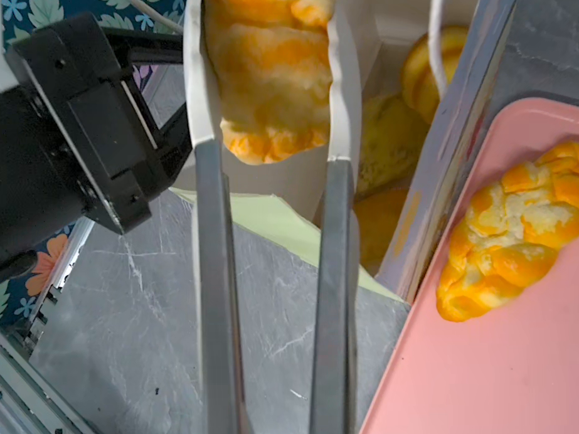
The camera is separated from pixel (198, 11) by 125 millimetres.
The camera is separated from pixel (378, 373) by 405 millimetres.
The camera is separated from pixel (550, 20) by 424 millimetres.
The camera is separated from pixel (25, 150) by 144 millimetres.
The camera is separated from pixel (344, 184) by 103 millimetres.
